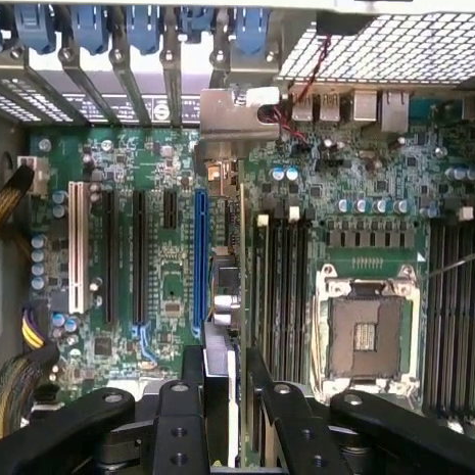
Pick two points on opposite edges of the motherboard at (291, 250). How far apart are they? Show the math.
Real size ≈ 28.9 cm
Opposite edges: (32, 241), (456, 257)
Size in the image = √((456 - 32)² + (257 - 241)²) = 424 px
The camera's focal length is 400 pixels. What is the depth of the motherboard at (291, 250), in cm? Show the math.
Distance = focal length × real size / size in the image = 400 × 28.9 / 424 = 27.3 cm
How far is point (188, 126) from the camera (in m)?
0.267
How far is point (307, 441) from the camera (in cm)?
7.9
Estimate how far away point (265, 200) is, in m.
0.271
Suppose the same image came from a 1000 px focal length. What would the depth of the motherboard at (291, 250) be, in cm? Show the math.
Distance = focal length × real size / size in the image = 1000 × 28.9 / 424 = 68.2 cm
